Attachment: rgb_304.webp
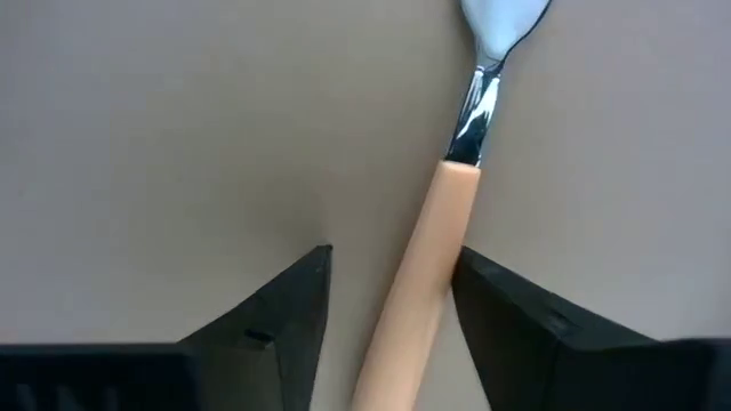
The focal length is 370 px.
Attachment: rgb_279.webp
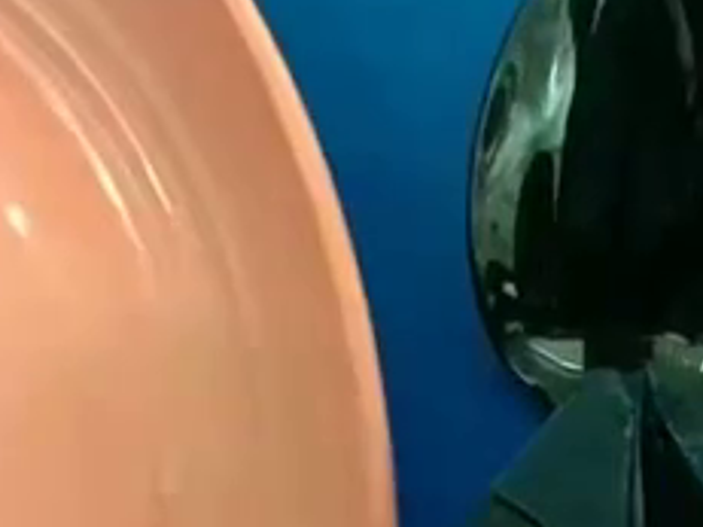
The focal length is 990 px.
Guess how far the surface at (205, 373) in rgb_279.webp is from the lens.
It's roughly 13.5 centimeters from the lens.
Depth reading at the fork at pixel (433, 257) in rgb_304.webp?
That's 10.4 centimeters.
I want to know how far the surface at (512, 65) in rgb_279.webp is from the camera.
Looks like 13.1 centimeters.
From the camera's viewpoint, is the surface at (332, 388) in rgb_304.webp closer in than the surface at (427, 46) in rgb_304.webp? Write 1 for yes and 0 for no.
0
